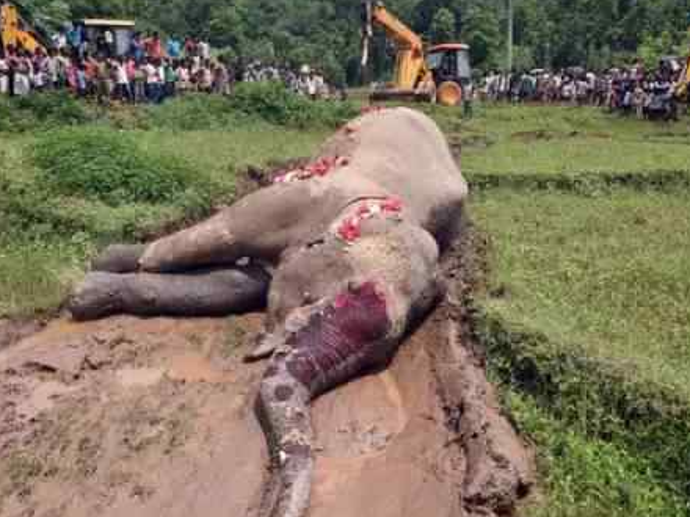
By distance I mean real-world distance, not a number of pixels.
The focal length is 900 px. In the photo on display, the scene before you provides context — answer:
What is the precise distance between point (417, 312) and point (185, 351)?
1776 millimetres

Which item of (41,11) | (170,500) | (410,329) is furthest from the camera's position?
(41,11)

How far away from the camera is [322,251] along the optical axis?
6.56m

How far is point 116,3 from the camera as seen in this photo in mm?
47748

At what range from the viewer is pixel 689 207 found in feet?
38.4

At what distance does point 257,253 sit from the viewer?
23.8 feet

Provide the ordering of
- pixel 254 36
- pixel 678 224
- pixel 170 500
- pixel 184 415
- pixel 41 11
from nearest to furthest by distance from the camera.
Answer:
pixel 170 500
pixel 184 415
pixel 678 224
pixel 41 11
pixel 254 36

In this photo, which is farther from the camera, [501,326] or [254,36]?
[254,36]

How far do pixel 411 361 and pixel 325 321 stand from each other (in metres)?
0.95

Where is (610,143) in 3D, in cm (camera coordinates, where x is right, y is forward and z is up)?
(554, 1890, 240)

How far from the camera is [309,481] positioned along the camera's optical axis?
483 cm

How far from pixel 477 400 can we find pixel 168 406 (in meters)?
1.96

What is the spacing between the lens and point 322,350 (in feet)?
19.4

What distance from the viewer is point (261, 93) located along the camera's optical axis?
2058cm

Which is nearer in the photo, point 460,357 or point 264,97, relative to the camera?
point 460,357

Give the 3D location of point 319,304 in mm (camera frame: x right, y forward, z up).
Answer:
(-177, 6161, -316)

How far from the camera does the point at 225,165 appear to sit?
12.8m

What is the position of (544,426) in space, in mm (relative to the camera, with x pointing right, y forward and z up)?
(1197, 5419, -1010)

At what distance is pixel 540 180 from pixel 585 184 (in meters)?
0.66

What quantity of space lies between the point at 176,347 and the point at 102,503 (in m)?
2.17

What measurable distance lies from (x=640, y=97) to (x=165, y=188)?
2032 centimetres

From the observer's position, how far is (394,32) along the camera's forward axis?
2938 centimetres

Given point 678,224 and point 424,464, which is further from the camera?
point 678,224
